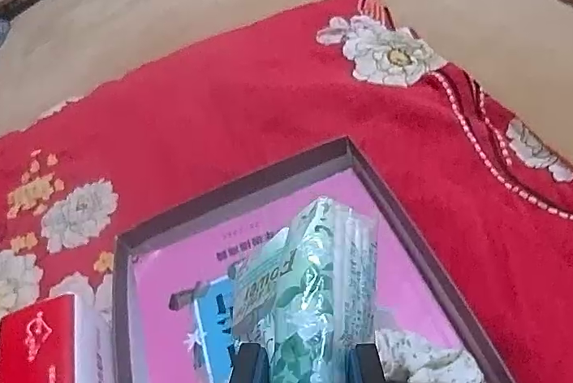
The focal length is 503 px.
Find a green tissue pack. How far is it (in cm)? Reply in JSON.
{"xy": [308, 314], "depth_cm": 12.1}
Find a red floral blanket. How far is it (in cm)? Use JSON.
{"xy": [242, 95], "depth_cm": 55.7}
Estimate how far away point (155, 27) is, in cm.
86.9
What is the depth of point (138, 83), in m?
0.667
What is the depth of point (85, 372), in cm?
27.7
